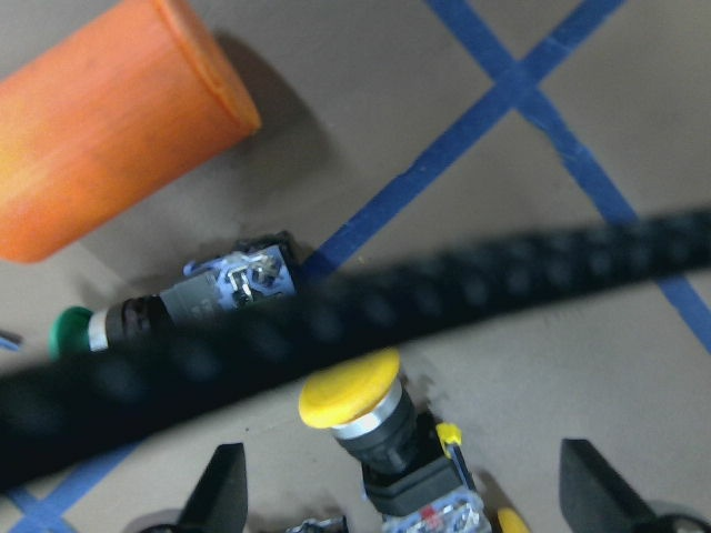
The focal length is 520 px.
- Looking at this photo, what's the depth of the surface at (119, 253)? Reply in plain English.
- About 179 millimeters.
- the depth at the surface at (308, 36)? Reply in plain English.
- Estimated at 165 millimeters.
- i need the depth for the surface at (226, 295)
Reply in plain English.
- 155 millimeters from the camera.
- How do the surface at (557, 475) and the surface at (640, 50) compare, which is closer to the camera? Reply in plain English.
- Pretty sure it's the surface at (640, 50).
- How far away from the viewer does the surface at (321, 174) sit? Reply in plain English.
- 176 millimeters, roughly.
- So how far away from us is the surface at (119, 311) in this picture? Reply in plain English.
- Depth: 160 millimeters.
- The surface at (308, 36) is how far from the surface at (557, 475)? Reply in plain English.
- 192 millimeters or so.
